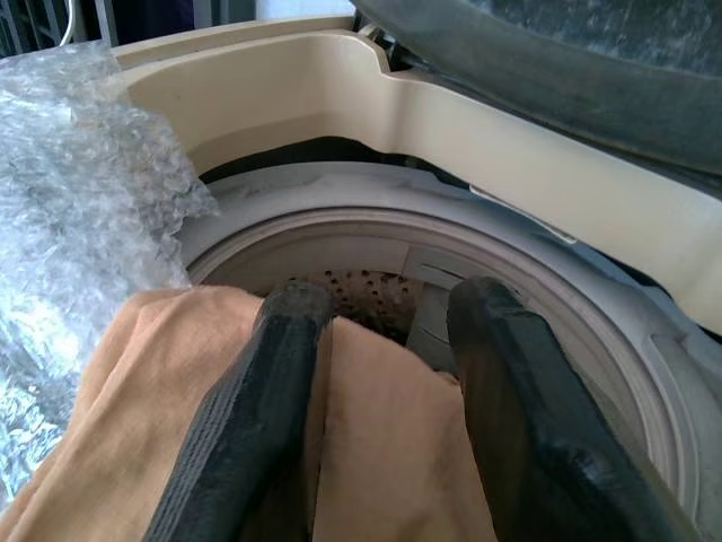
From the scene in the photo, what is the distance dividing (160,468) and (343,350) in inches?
1.63

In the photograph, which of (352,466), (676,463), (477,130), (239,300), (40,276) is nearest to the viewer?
(352,466)

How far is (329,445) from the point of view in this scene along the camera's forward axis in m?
0.087

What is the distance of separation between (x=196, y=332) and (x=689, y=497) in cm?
35.3

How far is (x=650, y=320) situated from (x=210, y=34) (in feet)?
1.335

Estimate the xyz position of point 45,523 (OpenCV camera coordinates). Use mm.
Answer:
(-53, 44, 77)

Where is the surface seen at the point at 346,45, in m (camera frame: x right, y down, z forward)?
(-0.013, -0.195, 0.408)

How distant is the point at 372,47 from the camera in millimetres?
401

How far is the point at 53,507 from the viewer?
0.079m

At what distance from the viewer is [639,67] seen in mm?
293

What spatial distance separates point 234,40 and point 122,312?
31.7cm

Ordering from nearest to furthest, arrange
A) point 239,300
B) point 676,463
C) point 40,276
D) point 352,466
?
point 352,466
point 239,300
point 40,276
point 676,463

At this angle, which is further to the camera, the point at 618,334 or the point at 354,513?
the point at 618,334

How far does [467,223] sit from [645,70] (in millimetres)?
185

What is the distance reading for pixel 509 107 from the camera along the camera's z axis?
0.357 m

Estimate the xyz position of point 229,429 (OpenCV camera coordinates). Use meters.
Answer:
(-0.018, 0.022, 0.062)

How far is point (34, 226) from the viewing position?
0.153 m

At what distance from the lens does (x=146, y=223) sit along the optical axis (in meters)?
0.171

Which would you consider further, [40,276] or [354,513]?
[40,276]

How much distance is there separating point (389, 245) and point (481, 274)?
0.311 feet

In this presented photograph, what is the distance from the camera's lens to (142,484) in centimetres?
8.2

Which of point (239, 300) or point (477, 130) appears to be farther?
point (477, 130)

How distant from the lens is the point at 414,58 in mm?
402
